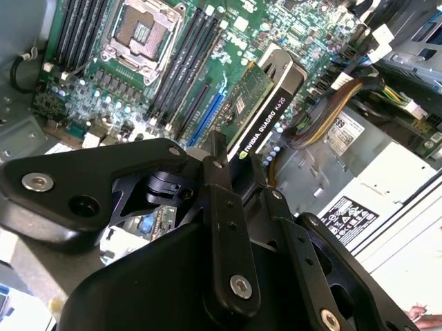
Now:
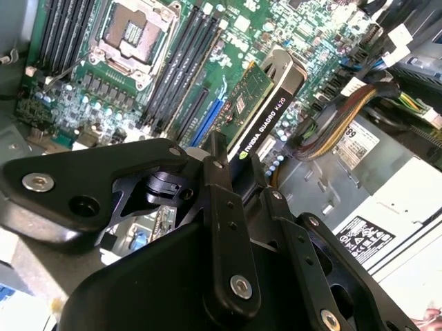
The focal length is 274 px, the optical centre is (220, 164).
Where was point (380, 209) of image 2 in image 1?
[364, 189]
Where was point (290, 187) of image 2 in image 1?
[285, 174]
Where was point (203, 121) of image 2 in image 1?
[205, 114]
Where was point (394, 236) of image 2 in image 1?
[377, 216]
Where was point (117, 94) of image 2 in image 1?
[126, 89]
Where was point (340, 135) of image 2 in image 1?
[330, 125]
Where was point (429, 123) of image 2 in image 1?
[410, 113]
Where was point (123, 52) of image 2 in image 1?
[133, 50]
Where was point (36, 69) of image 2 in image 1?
[54, 65]
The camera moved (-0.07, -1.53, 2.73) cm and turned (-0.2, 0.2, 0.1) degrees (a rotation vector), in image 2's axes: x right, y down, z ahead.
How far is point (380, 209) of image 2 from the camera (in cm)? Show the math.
Same point in image 1: (364, 189)
Lens distortion: small
With the camera's turn undone = (364, 189) rotated by (0.2, -0.2, -0.1) degrees = (363, 188)
Parallax in y = 188 - 209 = -21 px
Pixels from centre = 188 - 164 = 24 px
Depth = (focal length * move down - pixels from centre * move ahead) / parallax = (274 * (-1.53) - 24 * 2.73) / (-21) = (-419.22 - 65.52) / (-21) = -484.74 / (-21) = 23.1 cm
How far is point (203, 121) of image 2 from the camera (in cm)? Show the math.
Same point in image 1: (205, 114)
Lens distortion: small
With the camera's turn undone = (205, 114) rotated by (0.2, -0.2, -0.1) degrees = (204, 113)
Parallax in y = 113 - 121 = -8 px, too small to triangulate
Depth by eye ≈ 33.6 cm
